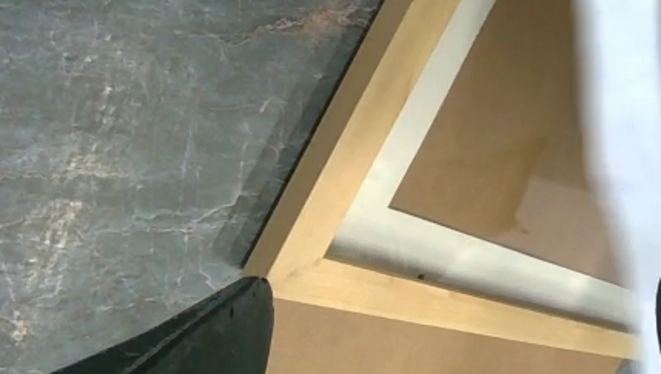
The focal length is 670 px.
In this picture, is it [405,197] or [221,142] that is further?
[405,197]

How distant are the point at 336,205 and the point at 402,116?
0.164ft

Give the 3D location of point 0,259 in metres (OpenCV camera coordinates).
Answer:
(-0.100, 0.023, 0.231)

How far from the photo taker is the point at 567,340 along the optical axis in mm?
437

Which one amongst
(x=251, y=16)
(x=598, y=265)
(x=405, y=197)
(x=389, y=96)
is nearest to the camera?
(x=251, y=16)

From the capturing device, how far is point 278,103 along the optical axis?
259 millimetres

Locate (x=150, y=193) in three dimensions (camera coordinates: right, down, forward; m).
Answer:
(-0.060, 0.002, 0.247)

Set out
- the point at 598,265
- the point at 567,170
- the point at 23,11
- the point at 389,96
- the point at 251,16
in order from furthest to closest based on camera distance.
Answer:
1. the point at 598,265
2. the point at 567,170
3. the point at 389,96
4. the point at 251,16
5. the point at 23,11

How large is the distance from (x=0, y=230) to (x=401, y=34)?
0.15 m

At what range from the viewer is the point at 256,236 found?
0.28 m

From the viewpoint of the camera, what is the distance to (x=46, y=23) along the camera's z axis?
8.26 inches

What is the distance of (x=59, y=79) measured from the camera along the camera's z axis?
217 mm

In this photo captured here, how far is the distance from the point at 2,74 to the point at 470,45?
17.6cm

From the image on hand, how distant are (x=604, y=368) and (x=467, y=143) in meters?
0.32

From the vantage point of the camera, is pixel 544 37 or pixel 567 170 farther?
pixel 567 170

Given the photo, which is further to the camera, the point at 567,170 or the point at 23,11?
the point at 567,170

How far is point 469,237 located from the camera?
34.6 centimetres

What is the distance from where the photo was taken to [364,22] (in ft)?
0.86

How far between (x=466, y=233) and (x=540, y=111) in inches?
2.94

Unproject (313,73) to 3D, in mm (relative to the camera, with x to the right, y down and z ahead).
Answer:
(-5, -43, 261)

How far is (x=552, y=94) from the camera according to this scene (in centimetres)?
33.5

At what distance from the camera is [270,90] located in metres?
0.26

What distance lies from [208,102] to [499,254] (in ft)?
0.64
